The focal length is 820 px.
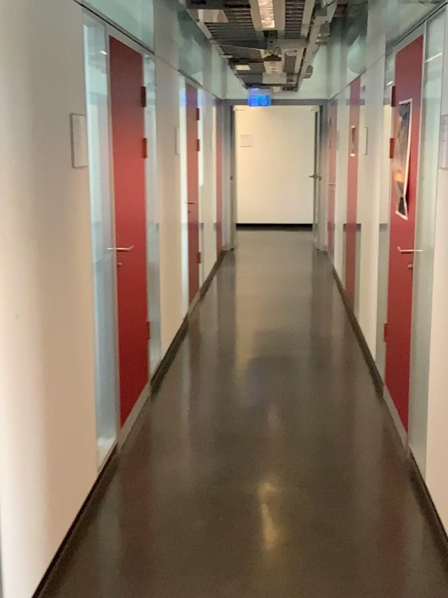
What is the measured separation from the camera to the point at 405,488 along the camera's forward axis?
378 centimetres

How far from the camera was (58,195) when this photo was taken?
3.14 meters

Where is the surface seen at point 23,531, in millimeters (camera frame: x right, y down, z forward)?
(-655, 761, 2733)

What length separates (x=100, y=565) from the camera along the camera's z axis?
3.16 metres

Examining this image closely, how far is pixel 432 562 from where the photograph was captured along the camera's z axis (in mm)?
3150

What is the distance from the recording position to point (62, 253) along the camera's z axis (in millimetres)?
3233

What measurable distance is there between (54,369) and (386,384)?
7.86 ft

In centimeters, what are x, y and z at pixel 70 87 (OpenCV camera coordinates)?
(-59, -82, 318)

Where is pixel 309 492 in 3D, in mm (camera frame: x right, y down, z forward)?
(393, 891, 3787)

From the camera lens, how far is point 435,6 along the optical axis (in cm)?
345

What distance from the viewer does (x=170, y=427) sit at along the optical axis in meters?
4.68

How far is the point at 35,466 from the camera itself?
2.82 meters

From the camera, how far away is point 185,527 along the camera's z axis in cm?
347
